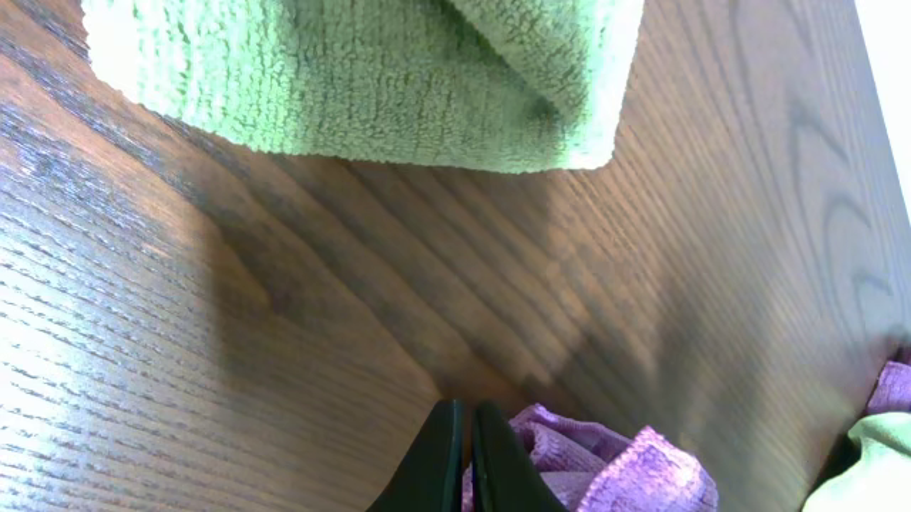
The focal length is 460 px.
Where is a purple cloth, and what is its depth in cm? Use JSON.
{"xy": [608, 474], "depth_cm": 14.9}
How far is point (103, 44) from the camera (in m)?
0.087
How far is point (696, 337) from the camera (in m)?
0.262
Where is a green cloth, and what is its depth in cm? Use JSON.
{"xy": [476, 84], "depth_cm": 13.3}
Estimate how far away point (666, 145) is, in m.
0.220
